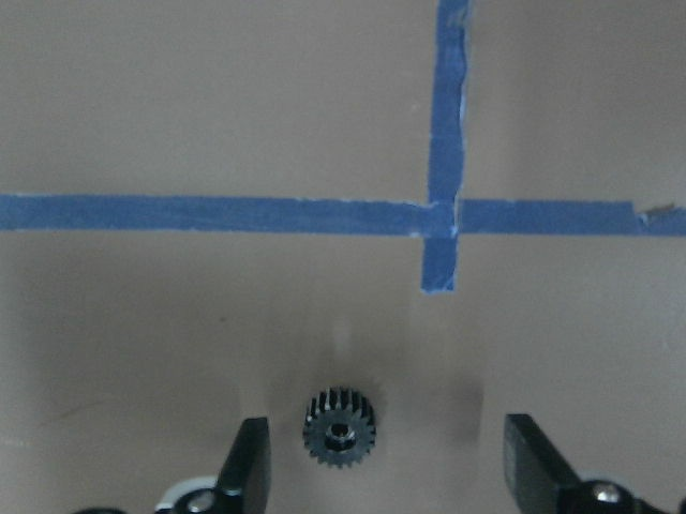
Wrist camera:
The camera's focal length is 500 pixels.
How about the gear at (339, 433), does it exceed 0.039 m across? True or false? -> False.
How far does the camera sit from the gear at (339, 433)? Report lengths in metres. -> Roughly 0.149 m.
